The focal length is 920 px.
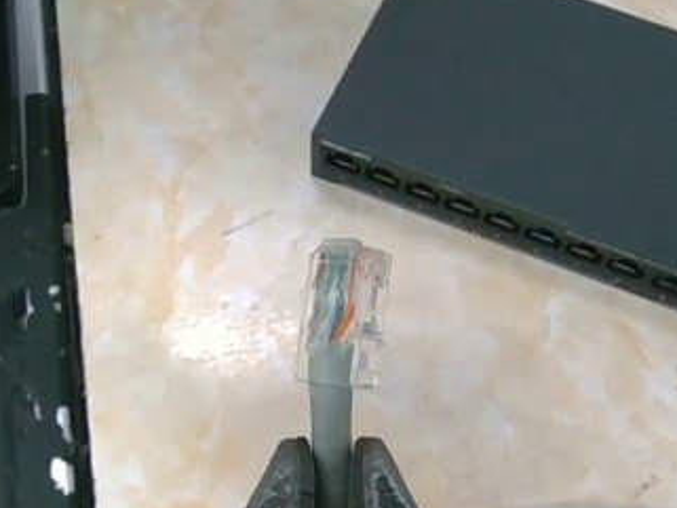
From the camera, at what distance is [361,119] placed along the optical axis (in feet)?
1.03

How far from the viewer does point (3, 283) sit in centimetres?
30.5

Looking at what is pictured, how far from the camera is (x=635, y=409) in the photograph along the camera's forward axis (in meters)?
0.29

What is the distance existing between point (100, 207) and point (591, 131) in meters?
0.17

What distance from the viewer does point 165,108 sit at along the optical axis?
0.35m

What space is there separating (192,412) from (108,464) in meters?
0.03

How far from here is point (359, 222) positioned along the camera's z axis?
324 millimetres

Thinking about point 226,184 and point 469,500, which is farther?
point 226,184

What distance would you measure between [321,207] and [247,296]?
0.141ft

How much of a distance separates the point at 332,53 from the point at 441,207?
85 millimetres

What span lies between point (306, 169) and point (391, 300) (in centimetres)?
6.0

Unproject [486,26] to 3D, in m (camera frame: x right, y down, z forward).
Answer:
(0.054, -0.082, 0.337)

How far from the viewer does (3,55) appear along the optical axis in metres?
0.34

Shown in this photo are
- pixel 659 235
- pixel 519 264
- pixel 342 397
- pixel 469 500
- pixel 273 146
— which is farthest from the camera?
pixel 273 146

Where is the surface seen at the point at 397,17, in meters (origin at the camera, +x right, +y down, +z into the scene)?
(0.022, -0.084, 0.337)

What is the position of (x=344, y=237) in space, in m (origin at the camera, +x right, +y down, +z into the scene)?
(0.002, -0.005, 0.326)

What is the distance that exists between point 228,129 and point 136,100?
0.04 meters

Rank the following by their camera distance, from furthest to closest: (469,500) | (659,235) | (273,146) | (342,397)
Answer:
(273,146)
(659,235)
(469,500)
(342,397)

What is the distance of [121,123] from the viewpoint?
13.46 inches

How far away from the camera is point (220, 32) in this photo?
0.36m

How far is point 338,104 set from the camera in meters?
0.32

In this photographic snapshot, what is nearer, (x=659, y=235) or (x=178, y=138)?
(x=659, y=235)

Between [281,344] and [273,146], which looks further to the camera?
[273,146]
